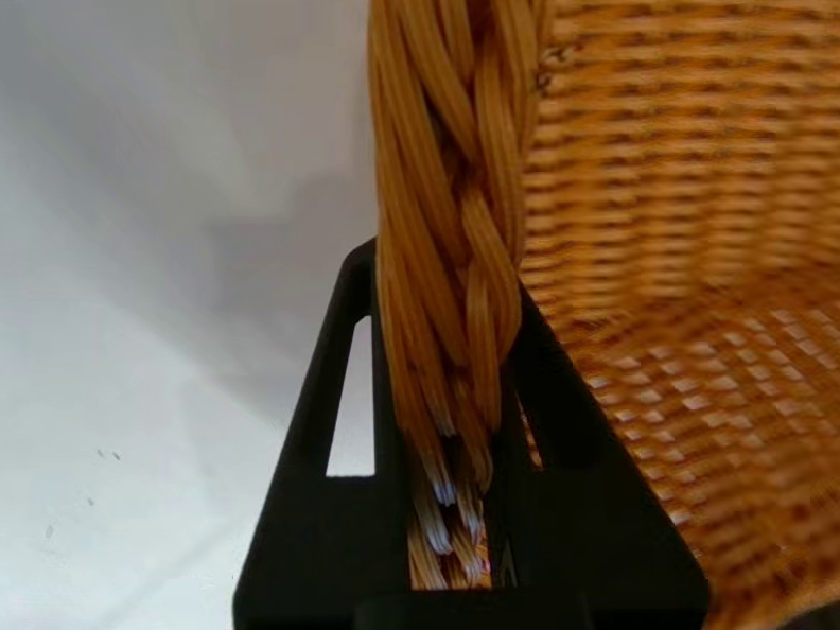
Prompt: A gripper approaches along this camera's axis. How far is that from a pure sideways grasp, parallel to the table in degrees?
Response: 47°

